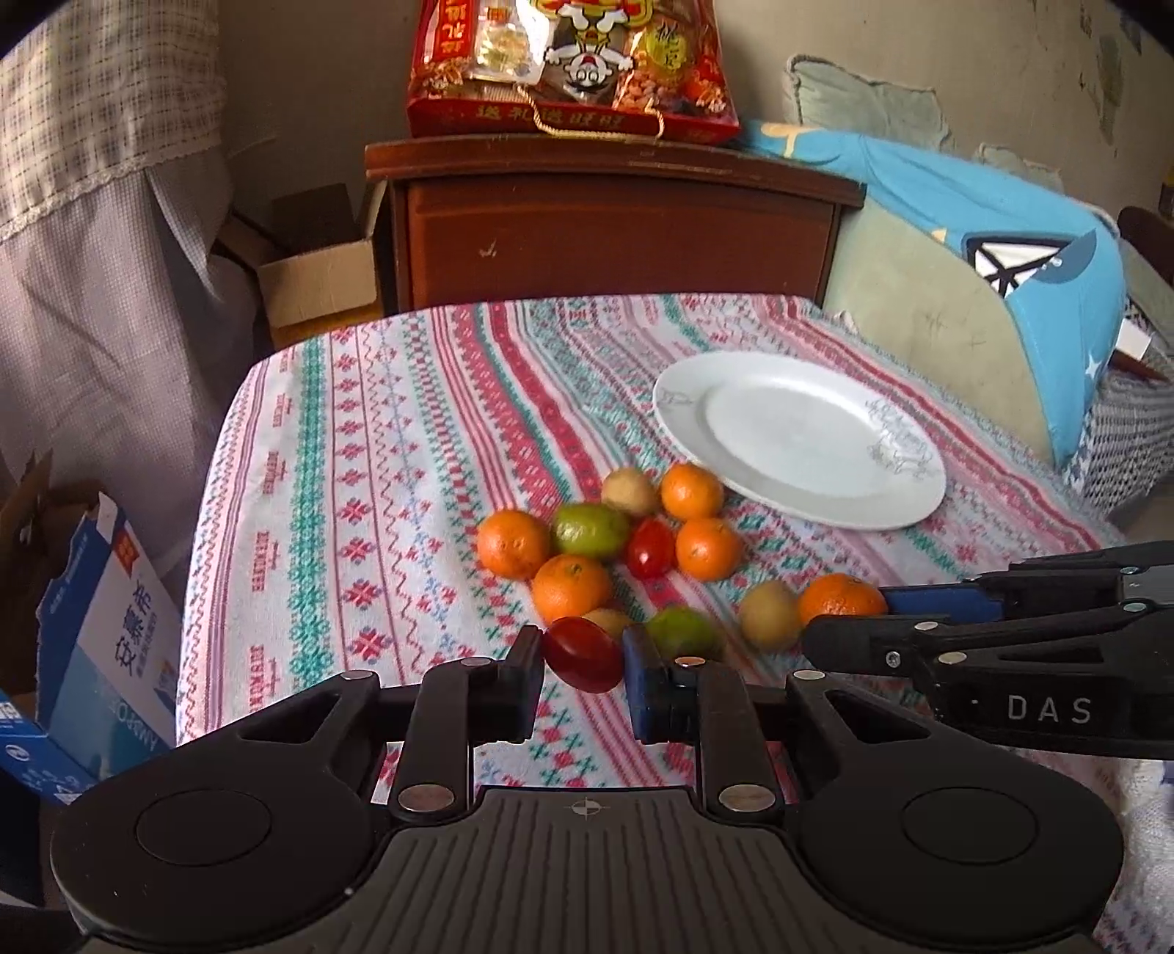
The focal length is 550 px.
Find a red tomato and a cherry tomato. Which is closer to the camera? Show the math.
Red tomato: at (585, 657), depth ~ 14.0 cm
Cherry tomato: at (650, 555), depth ~ 24.1 cm
Compare the depths: 14.0 < 24.1
Answer: red tomato
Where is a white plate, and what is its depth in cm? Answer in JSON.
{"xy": [789, 432], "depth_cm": 34.6}
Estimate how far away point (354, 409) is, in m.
0.341
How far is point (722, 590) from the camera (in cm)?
24.3
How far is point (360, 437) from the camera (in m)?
0.317
